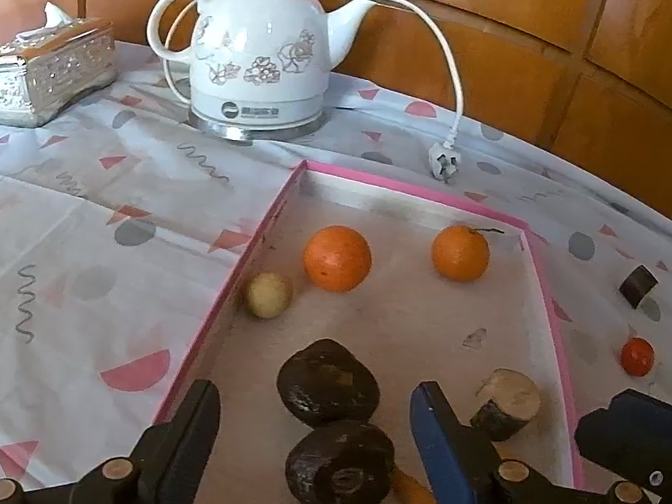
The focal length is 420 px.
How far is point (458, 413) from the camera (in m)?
0.20
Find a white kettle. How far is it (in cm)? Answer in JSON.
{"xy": [260, 72], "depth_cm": 34.4}
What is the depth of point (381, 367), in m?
0.21
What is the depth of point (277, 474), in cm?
16.6
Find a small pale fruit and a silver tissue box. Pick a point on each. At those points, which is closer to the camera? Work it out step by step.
Small pale fruit: at (268, 294), depth ≈ 21.6 cm
Silver tissue box: at (48, 72), depth ≈ 36.9 cm
Compare the depths: 21.6 < 36.9
Closer to the camera: small pale fruit
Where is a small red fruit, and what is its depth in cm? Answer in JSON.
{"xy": [637, 356], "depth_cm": 23.7}
